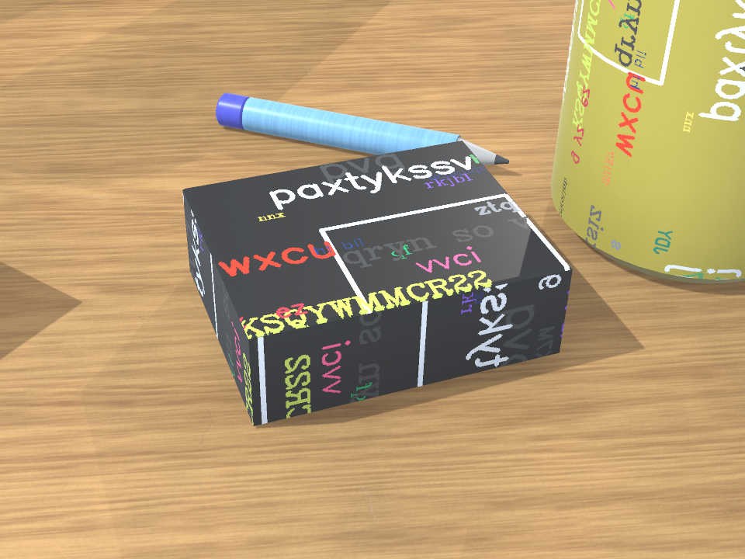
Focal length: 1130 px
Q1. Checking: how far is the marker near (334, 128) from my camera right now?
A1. 0.384 m

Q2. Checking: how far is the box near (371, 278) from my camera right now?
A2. 0.283 m

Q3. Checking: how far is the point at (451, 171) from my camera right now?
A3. 0.324 m

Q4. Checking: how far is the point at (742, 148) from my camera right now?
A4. 0.299 m

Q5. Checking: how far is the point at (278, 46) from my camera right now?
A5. 0.455 m

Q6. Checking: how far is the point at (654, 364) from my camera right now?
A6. 0.304 m

